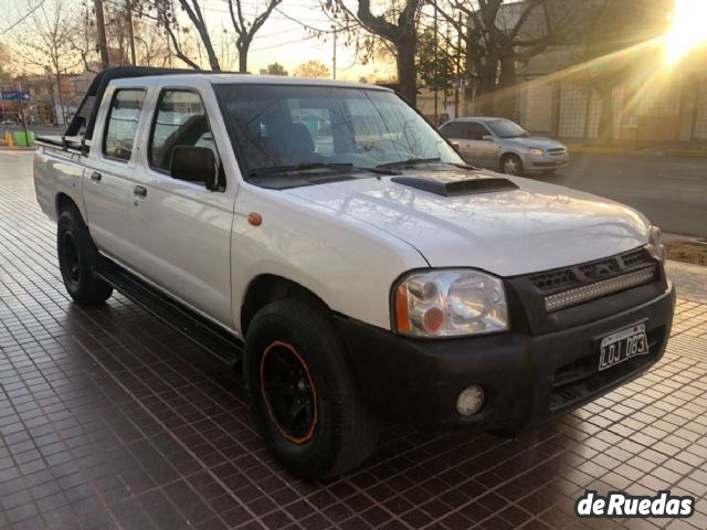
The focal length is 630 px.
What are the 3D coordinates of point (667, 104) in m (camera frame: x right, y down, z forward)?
(15.10, -7.72, 30.23)

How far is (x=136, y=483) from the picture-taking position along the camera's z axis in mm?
3076

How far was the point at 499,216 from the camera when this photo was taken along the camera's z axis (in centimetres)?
287

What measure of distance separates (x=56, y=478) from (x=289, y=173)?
6.41 feet

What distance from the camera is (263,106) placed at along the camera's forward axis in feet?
12.2

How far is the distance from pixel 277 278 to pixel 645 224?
197 centimetres

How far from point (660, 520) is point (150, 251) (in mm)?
3376

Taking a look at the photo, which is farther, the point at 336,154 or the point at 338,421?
the point at 336,154

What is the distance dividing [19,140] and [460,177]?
3209 centimetres

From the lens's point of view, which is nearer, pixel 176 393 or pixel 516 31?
pixel 176 393

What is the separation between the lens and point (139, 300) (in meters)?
4.63

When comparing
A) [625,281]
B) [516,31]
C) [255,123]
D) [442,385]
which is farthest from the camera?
[516,31]

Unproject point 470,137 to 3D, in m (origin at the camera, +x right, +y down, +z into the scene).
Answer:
(3.22, -3.53, 17.39)

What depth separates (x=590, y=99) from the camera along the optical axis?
3322 cm

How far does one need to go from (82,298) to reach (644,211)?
9800mm

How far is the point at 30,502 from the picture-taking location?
2943 millimetres

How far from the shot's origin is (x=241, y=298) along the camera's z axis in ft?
11.0

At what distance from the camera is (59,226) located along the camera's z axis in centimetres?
604

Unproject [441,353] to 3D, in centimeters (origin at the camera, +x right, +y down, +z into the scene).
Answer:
(33, 34, 240)

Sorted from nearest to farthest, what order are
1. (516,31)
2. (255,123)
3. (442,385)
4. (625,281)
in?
(442,385)
(625,281)
(255,123)
(516,31)

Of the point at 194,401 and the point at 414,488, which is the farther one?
the point at 194,401

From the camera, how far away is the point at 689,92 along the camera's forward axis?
29.1 metres

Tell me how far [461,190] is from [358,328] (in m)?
1.06
